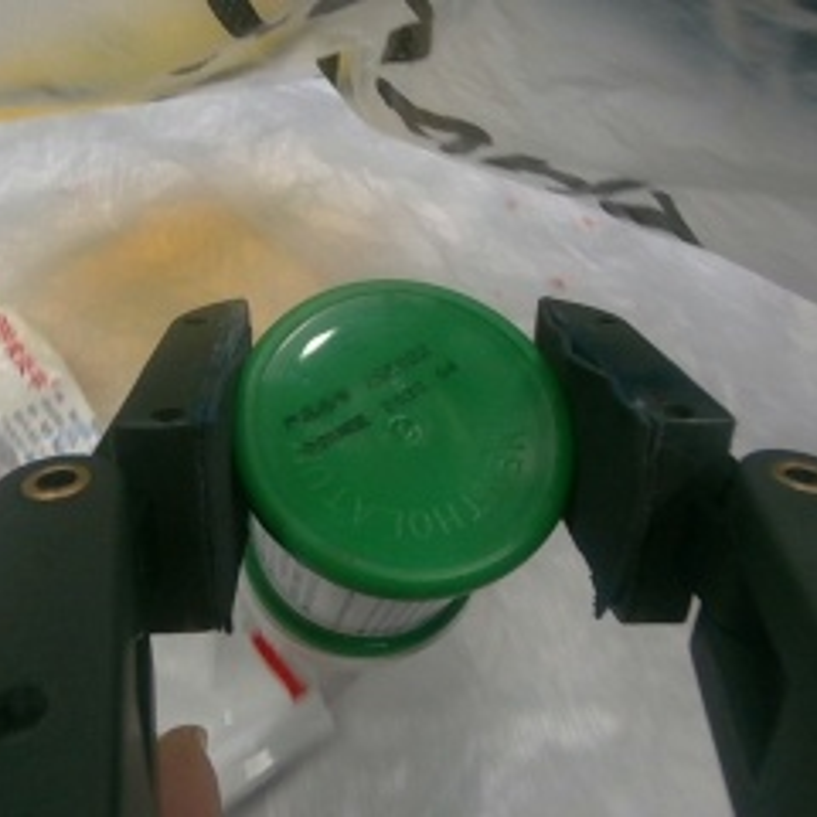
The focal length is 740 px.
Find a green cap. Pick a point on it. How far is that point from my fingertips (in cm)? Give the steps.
Where the fingertips would meet: at (387, 377), depth ≈ 10.8 cm
Green cap: at (399, 444), depth ≈ 8.1 cm
Ahead = object depth - fingertip depth = 8.1 - 10.8 = -2.7 cm
Right of the fingertips ≈ 0.0 cm
Down from the fingertips ≈ 0.8 cm
Total distance = √(ahead² + right² + down²) = √((-2.7)² + 0.0² + 0.8²) = 2.8 cm
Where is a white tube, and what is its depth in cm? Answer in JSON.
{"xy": [22, 393], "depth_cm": 15.7}
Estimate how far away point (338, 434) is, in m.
0.081
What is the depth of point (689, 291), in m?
0.227
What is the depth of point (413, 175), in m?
0.248
